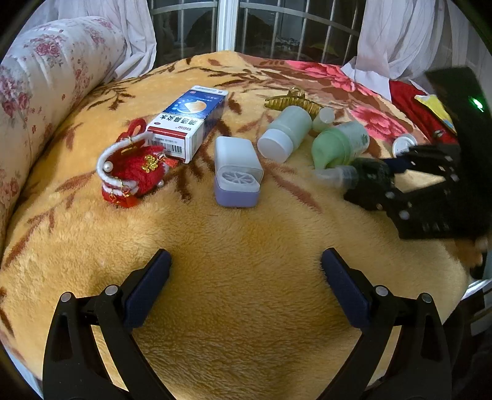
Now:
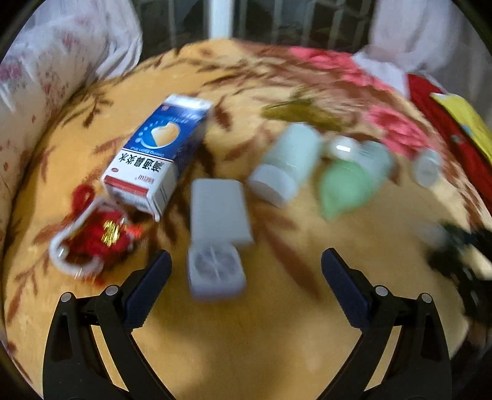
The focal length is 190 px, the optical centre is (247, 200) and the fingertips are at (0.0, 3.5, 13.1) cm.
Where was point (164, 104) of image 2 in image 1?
[192, 90]
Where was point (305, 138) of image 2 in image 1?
[301, 114]
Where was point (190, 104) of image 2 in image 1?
[212, 91]
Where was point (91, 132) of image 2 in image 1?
[119, 112]
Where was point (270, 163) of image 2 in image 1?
[274, 128]
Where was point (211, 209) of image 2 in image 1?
[232, 152]
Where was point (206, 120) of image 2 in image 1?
[223, 104]
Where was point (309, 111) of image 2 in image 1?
[303, 103]
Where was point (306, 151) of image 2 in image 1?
[301, 124]
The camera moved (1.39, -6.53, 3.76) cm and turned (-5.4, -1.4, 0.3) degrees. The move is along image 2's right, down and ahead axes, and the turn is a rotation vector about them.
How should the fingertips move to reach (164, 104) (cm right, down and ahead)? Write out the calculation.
Match in image 1: (192, 90)
Lens distortion: too large to triangulate
Depth by eye ~ 15.5 cm
Right of the camera ~ -8.0 cm
Down from the camera ~ -9.3 cm
From the fingertips = (right, down, depth) - fingertips = (-8.0, -9.3, 15.5) - (0.0, 3.5, 13.1) = (-8.0, -12.8, 2.4) cm
Between the fingers? no
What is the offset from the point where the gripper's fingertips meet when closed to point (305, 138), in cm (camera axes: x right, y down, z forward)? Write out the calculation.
Match in image 1: (301, 114)
Lens distortion: too large to triangulate
Depth by eye ~ 14.5 cm
Right of the camera ~ 4.8 cm
Down from the camera ~ -5.1 cm
From the fingertips = (right, down, depth) - fingertips = (4.8, -5.1, 14.5) - (0.0, 3.5, 13.1) = (4.8, -8.6, 1.4) cm
Between the fingers? no
